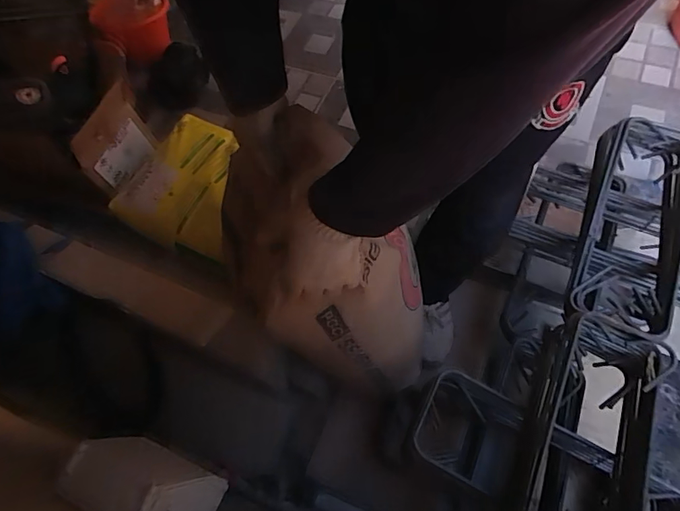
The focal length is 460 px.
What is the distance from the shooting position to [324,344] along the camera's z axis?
2.068 feet

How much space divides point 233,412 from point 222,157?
652 mm

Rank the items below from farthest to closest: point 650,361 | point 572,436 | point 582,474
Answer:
point 582,474, point 572,436, point 650,361

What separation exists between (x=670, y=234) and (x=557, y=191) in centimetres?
25.2

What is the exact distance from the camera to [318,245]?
0.470 meters

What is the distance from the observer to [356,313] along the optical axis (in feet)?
2.011

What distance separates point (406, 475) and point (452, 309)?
1.171ft

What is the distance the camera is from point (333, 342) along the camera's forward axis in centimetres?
63.1

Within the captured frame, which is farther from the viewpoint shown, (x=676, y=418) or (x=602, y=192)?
(x=676, y=418)

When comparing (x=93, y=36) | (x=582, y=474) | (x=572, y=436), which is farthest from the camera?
(x=93, y=36)

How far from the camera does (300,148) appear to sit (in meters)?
0.631

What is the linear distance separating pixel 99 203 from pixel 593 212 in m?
1.113

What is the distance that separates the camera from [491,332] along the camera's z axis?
102.6cm

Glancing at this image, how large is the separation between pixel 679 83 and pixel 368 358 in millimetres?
1279

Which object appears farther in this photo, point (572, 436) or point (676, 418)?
point (676, 418)

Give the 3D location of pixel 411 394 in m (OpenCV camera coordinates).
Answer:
(0.145, 0.282, 0.934)

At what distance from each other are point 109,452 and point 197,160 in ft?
2.703

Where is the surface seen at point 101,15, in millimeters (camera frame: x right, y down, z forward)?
(-781, -784, 1502)

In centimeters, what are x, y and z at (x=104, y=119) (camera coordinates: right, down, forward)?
(-58.7, -33.9, 114.9)

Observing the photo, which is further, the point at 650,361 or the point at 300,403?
the point at 300,403

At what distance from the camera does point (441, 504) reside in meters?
0.853

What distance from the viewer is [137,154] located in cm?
126.7

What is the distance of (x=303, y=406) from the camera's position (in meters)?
0.965
